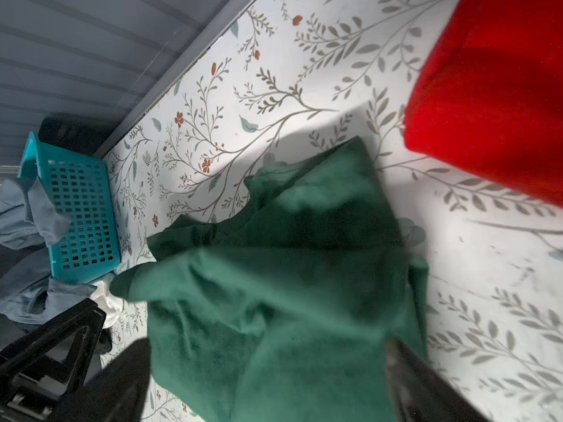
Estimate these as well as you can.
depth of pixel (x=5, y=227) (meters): 0.46
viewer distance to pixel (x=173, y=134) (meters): 0.31
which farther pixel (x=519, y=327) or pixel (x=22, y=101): pixel (x=22, y=101)
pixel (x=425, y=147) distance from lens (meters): 0.13
